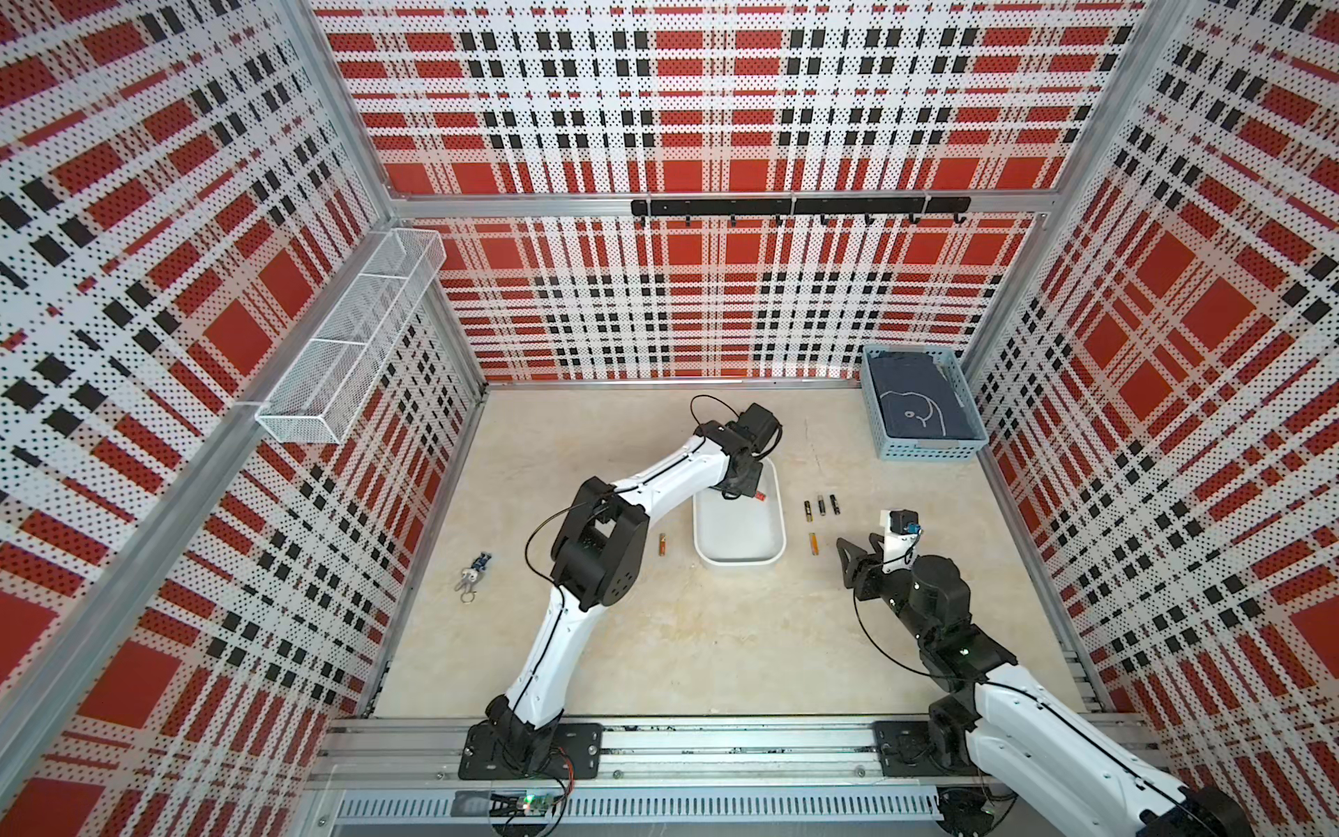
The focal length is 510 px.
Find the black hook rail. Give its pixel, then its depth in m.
(959, 206), 0.903 m
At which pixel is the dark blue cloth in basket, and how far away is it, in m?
(916, 399), 1.085 m
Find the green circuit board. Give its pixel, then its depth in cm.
(538, 803), 69.9 cm
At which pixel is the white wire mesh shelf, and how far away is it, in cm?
(317, 401), 69.3 cm
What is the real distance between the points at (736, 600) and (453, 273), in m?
0.85
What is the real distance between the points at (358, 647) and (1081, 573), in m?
1.25
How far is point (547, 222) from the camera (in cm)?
95.7
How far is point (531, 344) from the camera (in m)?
1.21
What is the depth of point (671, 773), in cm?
73.9
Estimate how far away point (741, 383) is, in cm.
129.7
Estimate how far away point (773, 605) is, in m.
0.90
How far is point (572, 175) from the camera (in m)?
0.89
